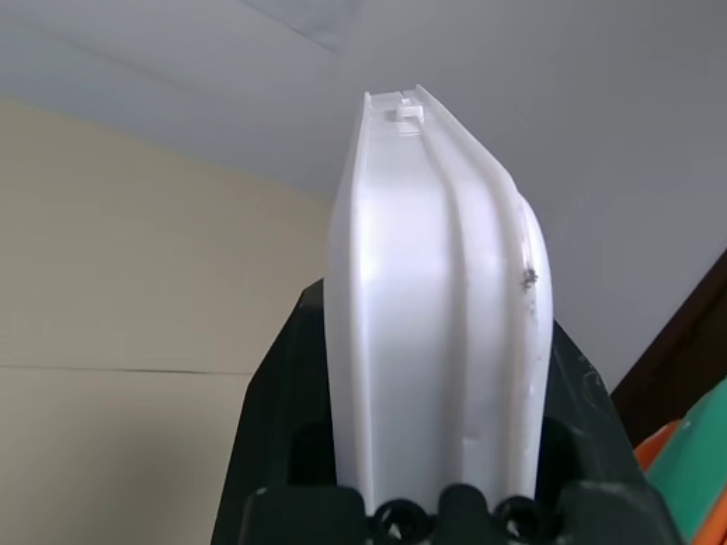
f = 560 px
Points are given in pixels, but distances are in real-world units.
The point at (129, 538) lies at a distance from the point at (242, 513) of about 0.31m.
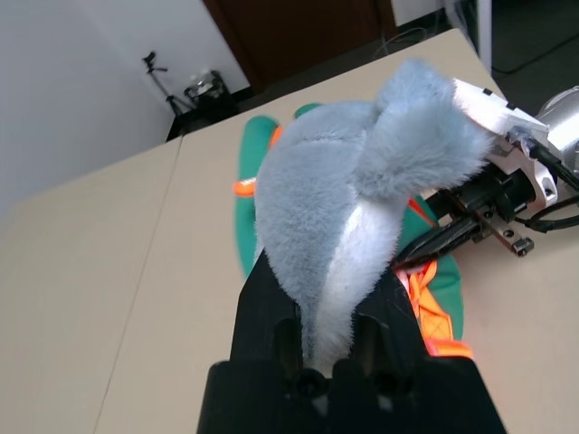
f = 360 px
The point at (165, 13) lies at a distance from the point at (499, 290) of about 2.30m.
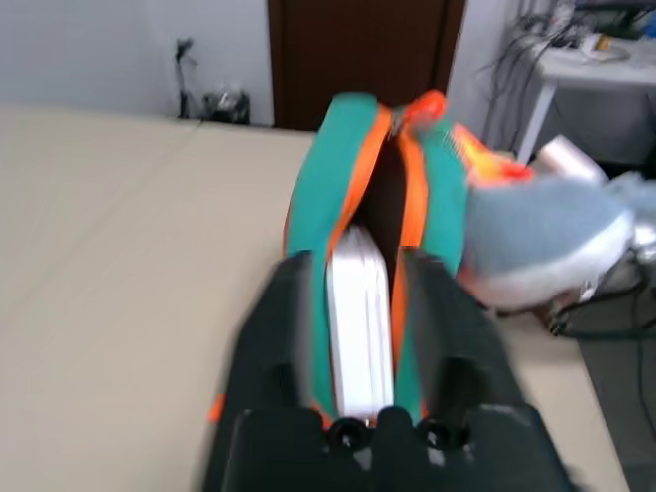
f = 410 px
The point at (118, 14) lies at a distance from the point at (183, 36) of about 0.34m.
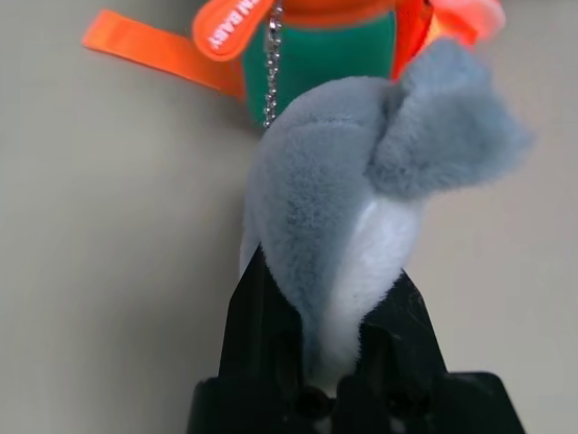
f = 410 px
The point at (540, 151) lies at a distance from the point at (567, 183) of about 0.02m.
